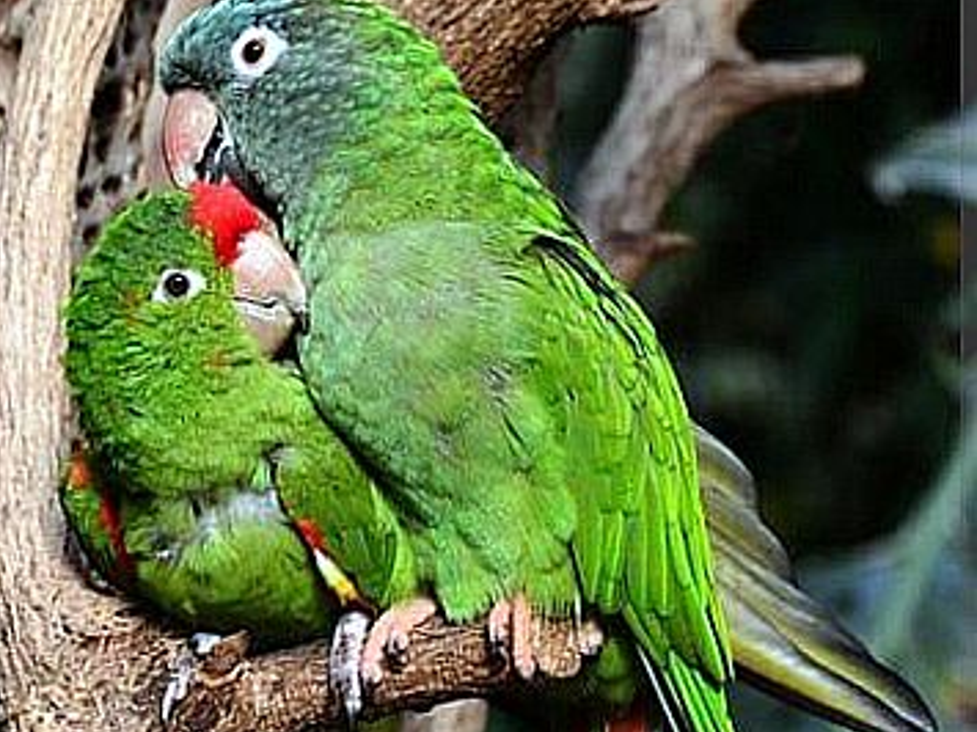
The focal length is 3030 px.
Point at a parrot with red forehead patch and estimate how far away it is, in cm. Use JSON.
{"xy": [213, 436], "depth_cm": 95.9}
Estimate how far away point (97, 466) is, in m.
0.987
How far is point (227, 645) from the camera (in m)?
0.975
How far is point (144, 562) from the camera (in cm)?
97.8
